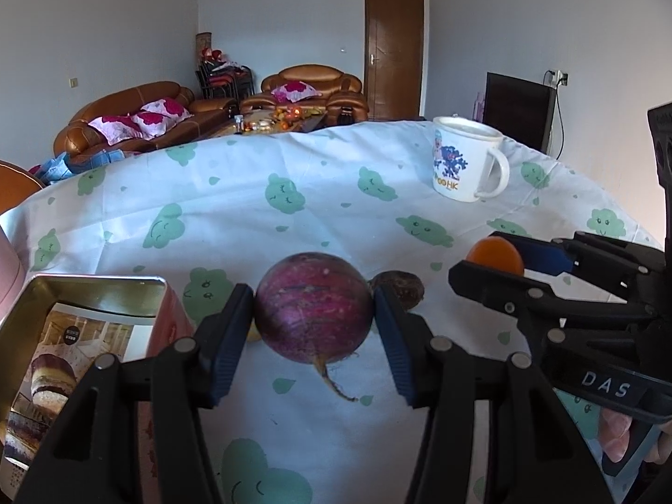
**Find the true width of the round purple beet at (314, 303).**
I'd put it at 1.9 in.

